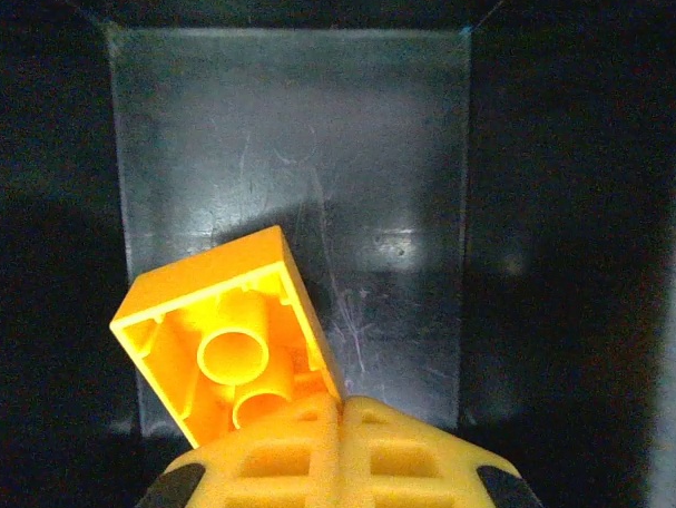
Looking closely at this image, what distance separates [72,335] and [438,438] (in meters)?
0.083

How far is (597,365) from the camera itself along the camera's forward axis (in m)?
0.071

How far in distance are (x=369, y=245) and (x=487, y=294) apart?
0.035m

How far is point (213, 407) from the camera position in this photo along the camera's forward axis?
109 mm

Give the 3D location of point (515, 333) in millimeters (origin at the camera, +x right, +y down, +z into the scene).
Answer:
(40, 18, 99)

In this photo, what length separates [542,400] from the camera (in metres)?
0.087

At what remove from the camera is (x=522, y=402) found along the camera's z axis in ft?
0.312

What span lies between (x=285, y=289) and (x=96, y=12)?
0.085 m

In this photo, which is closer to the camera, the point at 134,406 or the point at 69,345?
the point at 69,345

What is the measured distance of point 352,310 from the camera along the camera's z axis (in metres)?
0.130

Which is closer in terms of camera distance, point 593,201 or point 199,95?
point 593,201

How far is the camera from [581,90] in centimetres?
7.5

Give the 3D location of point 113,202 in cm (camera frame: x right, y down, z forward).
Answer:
(-6.1, -1.4, 11.8)

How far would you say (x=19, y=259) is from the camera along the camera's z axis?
82mm

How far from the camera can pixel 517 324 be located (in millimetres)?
97

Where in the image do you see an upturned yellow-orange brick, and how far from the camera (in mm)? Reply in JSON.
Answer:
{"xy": [227, 344], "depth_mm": 103}

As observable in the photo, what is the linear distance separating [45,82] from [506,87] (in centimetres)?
10.1

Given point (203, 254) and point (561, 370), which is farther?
point (203, 254)
